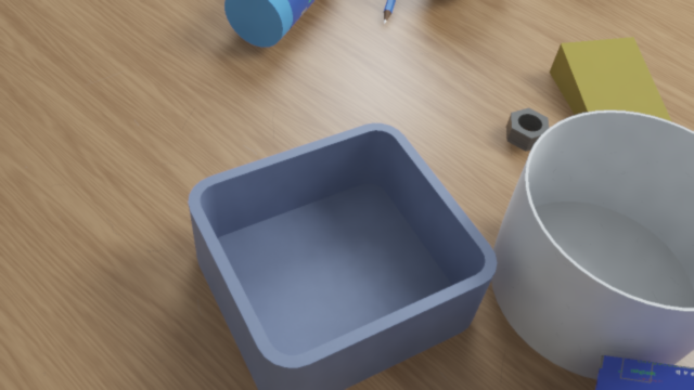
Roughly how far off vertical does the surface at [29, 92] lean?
90°
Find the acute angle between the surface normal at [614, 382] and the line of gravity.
27°
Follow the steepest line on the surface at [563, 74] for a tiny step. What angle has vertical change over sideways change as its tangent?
90°
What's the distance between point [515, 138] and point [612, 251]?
3.9 inches
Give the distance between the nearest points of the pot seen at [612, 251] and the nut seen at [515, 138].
1.8 inches
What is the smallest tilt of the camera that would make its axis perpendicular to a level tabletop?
39°
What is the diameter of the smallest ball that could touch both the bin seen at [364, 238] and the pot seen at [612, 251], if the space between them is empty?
0.5 inches
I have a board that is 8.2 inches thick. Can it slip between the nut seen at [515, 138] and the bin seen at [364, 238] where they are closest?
no
